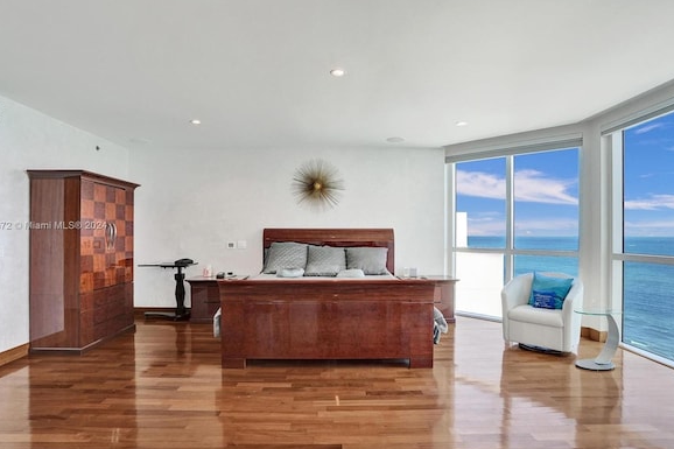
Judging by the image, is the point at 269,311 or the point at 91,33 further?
the point at 269,311

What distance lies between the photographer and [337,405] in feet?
9.24

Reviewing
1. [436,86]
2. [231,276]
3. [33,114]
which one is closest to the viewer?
[436,86]

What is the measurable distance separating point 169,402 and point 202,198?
12.0 ft

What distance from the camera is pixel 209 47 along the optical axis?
104 inches

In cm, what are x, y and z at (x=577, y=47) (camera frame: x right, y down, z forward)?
(163, -120, 270)

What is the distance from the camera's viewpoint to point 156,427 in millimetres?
2487

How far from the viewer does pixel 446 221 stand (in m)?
6.08

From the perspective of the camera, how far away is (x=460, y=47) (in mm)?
2667

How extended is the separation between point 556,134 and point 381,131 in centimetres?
219

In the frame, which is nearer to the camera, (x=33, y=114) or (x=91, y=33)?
(x=91, y=33)

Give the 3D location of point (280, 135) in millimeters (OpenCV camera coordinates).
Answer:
(-752, -1174, 5221)

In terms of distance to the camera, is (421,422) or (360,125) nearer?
(421,422)

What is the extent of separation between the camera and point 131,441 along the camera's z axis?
2.32 metres

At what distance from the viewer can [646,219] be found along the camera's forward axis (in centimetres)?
432

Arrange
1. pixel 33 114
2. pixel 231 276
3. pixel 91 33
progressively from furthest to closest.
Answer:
pixel 231 276
pixel 33 114
pixel 91 33

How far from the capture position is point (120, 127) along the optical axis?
4.76 metres

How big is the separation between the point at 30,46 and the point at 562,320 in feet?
16.4

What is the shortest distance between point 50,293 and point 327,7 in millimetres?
3954

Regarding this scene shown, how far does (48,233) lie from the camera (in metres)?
4.07

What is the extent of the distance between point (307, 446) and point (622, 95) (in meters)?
4.07

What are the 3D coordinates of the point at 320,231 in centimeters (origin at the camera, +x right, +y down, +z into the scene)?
(-26, 11, 596)

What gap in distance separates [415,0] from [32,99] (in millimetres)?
3714
